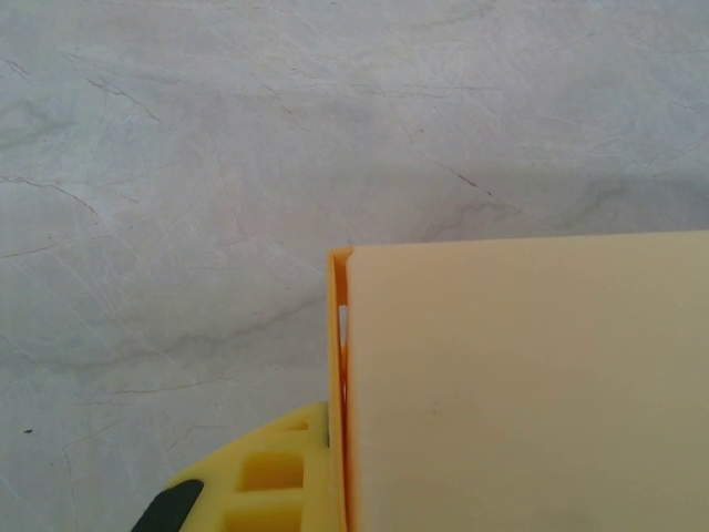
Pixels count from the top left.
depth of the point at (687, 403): 2.5 inches
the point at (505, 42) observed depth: 9.2 inches
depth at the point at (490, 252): 3.4 inches
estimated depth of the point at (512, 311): 3.0 inches
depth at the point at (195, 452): 5.6 inches
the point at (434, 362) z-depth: 2.8 inches
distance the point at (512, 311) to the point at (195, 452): 4.6 inches
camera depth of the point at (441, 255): 3.4 inches
